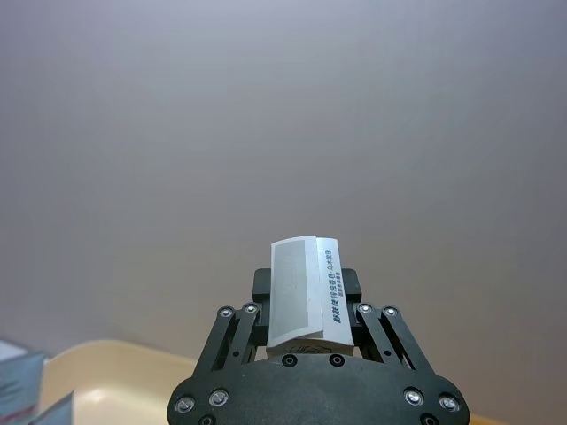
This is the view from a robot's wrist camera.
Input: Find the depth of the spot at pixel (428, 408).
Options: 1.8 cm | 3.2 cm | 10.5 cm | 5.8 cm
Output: 10.5 cm
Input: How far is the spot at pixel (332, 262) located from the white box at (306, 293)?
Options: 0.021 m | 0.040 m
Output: 0.021 m
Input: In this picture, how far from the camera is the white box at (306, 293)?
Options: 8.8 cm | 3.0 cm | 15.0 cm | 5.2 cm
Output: 15.0 cm
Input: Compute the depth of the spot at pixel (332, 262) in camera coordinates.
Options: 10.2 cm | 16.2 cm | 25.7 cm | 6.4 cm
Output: 16.2 cm
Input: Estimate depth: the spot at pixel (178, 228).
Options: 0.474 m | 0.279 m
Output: 0.474 m
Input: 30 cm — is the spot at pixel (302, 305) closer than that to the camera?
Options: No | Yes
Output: Yes
